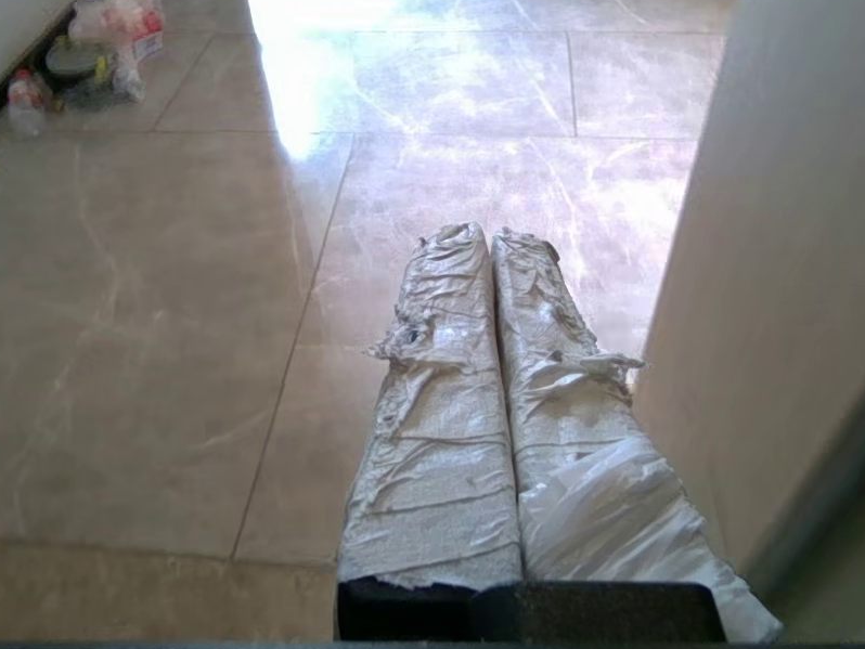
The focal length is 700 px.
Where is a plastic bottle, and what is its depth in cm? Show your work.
Position in the image: (26, 94)
Opposite edges: (26, 69), (26, 138)
Span in pixels = 138 − 69 = 69 px
True span ≈ 14.2 cm
Distance from the camera = focal length × true span ÷ span in pixels = 700 × 14.2 ÷ 69 = 144.1 cm
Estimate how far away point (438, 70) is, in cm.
147.5
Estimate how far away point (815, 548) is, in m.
0.21
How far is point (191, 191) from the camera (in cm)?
122.6
